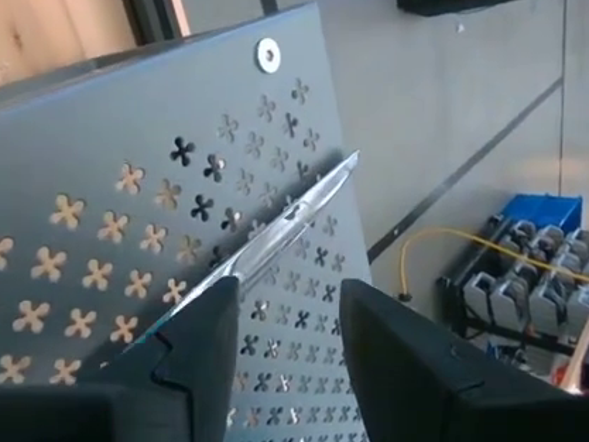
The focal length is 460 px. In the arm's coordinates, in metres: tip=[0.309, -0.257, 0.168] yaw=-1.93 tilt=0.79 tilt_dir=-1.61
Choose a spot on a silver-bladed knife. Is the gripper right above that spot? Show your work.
Silver-bladed knife: pixel (293, 221)
Spot straight below the gripper: (230, 273)
Error right in the picture ≈ 0.026 m
Error up in the picture ≈ 0.012 m
Picture right, in the arm's axes = (cos(yaw), sin(yaw)) = (cos(-1.93), sin(-1.93)) = (-0.352, -0.936)
Picture up, in the arm's axes = (-sin(yaw), cos(yaw)) = (0.936, -0.352)
Move = error right * picture right + error up * picture up = 0.026 * (-0.352, -0.936) + 0.012 * (0.936, -0.352) = (0.002, -0.029) m
New position = tip + move = (0.309, -0.257) + (0.002, -0.029) = (0.311, -0.286) m
Length of the move = sqrt(0.002^2 + (-0.029)^2) = 0.029 m
Lined up (within 0.02 m)? 0.029 >= 0.02, so no
